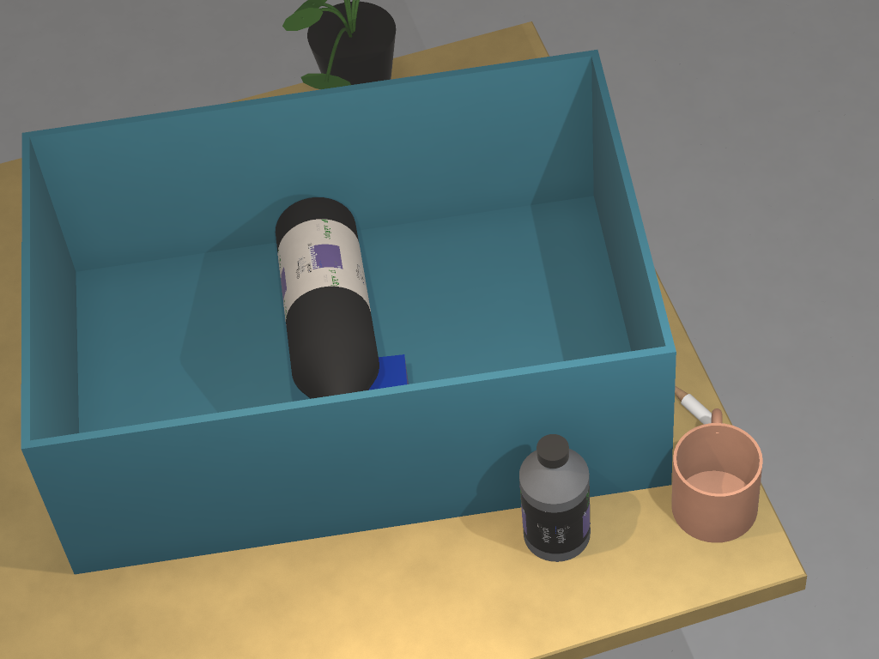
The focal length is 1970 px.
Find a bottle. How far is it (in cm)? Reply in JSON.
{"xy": [555, 500], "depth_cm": 183.5}
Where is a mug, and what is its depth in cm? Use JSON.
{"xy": [718, 472], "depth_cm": 196.3}
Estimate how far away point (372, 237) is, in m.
2.188
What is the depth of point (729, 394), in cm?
297.0
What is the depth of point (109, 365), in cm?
210.4
